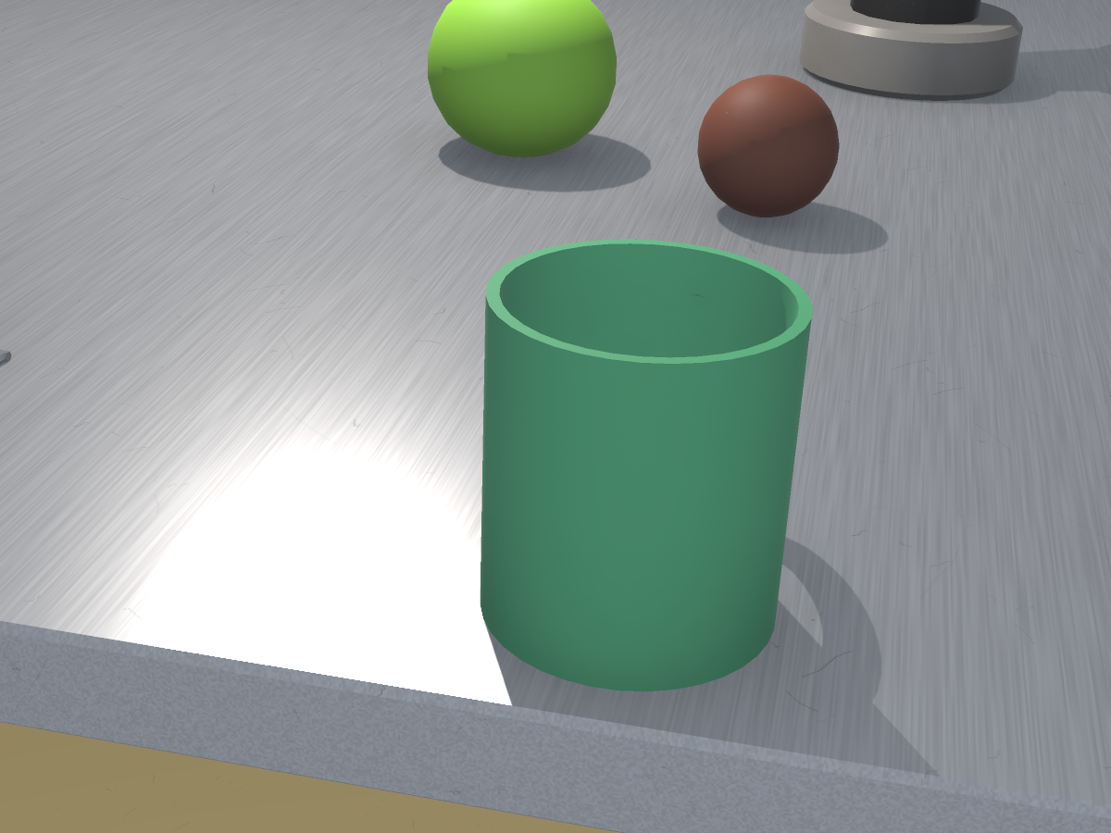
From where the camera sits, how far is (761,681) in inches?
13.83

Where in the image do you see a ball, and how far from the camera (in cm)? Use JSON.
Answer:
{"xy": [767, 145], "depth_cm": 60.1}

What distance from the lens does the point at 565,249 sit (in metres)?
0.37

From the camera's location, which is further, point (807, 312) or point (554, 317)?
point (554, 317)

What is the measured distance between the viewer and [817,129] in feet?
1.99

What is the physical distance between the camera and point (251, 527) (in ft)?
1.32

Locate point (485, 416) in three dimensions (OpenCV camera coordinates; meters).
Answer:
(-0.016, 0.000, 0.348)

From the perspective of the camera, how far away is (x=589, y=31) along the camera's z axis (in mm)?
662

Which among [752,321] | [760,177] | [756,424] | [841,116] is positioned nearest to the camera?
[756,424]

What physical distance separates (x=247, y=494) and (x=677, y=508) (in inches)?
5.60

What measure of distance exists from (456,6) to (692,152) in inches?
5.04

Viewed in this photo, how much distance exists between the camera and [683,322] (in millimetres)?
379

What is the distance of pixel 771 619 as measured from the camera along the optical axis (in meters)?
0.36

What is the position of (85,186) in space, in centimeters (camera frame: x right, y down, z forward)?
(-19.4, -9.5, 64.1)

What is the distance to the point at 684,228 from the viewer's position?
62.3 centimetres

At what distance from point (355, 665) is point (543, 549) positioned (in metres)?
0.05

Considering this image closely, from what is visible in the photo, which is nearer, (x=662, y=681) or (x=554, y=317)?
(x=662, y=681)

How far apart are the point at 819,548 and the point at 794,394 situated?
0.269 feet
